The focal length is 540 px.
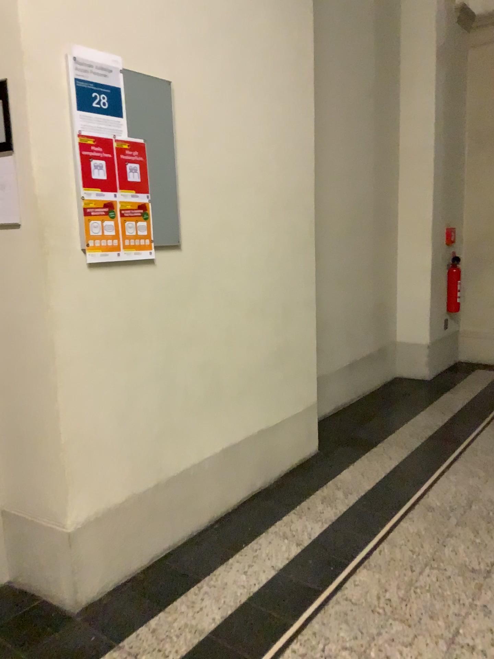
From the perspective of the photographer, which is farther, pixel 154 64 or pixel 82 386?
pixel 154 64

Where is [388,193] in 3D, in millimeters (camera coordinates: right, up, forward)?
(1150, 1042, 4387)

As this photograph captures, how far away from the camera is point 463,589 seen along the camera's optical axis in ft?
6.26

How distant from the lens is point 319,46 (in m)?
3.41

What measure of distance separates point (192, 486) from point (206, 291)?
0.85m

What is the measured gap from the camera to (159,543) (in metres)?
2.19

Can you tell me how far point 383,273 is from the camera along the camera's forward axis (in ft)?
14.5

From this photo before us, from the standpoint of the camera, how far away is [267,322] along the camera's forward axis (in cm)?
273

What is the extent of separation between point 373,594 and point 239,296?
133cm

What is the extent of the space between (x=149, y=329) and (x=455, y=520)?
1545mm

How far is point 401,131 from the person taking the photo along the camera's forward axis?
430 cm

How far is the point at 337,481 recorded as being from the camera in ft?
9.05

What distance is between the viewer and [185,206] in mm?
2186

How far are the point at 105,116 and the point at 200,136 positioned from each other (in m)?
0.51

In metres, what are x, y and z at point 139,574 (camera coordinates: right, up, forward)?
(-0.41, -0.96, 2.08)

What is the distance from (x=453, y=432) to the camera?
132 inches

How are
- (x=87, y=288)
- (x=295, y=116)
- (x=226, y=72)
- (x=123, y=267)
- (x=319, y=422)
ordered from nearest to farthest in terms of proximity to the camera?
(x=87, y=288), (x=123, y=267), (x=226, y=72), (x=295, y=116), (x=319, y=422)

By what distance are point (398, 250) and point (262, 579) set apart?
3.14 m

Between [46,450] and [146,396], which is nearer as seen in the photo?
[46,450]

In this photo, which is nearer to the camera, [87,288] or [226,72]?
[87,288]

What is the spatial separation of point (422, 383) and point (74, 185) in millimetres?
3633

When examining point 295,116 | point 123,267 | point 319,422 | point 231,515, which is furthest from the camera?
point 319,422

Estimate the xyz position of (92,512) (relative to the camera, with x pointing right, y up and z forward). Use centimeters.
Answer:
(-54, -67, 193)
